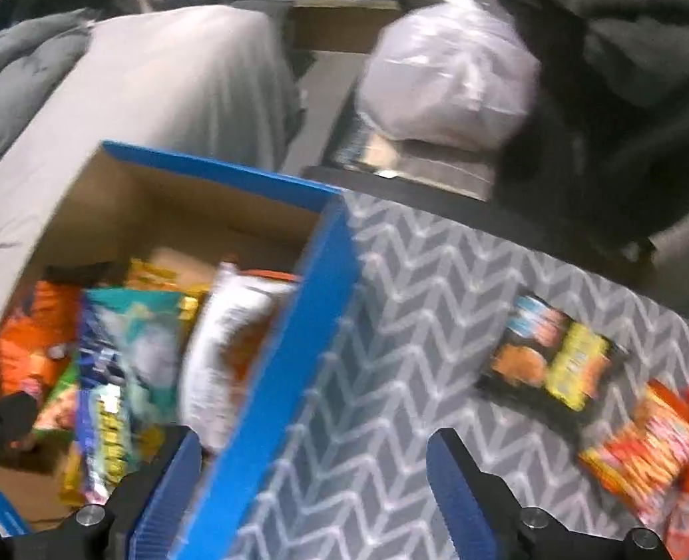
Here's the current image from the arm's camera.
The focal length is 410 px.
I'm trying to tell which is farther from the camera, the spot at pixel [33, 496] or the spot at pixel [288, 166]. Tell me briefly. -> I think the spot at pixel [288, 166].
The spot at pixel [336, 526] is how far from the camera? Tell me briefly. -> I'd say 0.243 m.
What depth would a depth sensor at the camera report for the spot at pixel [204, 20]? Tell me briefly. -> I'd estimate 0.924 m.
Give me the depth of the spot at pixel [417, 194]. Tell me briefly. -> Close to 0.398 m.
what is distance of the spot at pixel [52, 416] to the camera
Tell me briefly. -> About 0.211 m.
Depth reading at the spot at pixel [76, 166]? Tell me briefly. -> It's 0.781 m away.
Estimate, in the real 3D scene, the distance from the spot at pixel [76, 166] to the spot at pixel [288, 166]. Tell me briefly. -> It comes to 0.626 m.
Distance between the spot at pixel [417, 194] and the spot at pixel [33, 496] please
Tell me briefly. -> 0.446 m or so.
